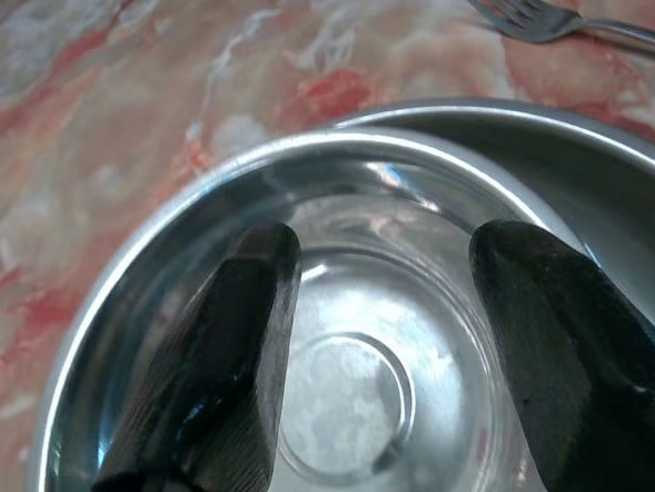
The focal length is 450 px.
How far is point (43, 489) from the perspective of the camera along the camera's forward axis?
0.398ft

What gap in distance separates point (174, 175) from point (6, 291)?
116 mm

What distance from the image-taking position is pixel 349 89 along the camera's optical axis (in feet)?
0.734

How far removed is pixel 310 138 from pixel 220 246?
0.050 metres

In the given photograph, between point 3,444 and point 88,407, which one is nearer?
point 88,407

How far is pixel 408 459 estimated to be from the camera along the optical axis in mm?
127

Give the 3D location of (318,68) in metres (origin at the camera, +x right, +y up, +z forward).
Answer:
(-0.005, 0.097, 0.242)

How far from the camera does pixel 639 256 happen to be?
0.126 metres

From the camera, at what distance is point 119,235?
236mm

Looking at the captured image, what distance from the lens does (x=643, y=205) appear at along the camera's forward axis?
121mm

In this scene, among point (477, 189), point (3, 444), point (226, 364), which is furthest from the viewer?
point (3, 444)

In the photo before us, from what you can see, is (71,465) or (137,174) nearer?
(71,465)

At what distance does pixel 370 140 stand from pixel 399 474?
95 millimetres

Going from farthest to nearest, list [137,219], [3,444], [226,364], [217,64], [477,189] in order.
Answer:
[217,64] → [137,219] → [3,444] → [477,189] → [226,364]

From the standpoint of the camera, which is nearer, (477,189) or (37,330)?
(477,189)

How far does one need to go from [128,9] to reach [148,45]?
8.2 cm

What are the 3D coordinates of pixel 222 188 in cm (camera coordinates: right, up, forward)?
(-3.4, 1.9, 14.4)

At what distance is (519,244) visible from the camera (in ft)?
0.268

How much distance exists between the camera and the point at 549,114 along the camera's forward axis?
0.132 meters

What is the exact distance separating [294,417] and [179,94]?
0.735 feet

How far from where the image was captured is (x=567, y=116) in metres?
0.130

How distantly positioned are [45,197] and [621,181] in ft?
1.012

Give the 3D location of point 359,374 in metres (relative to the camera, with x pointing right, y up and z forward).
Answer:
(0.010, -0.040, 0.140)
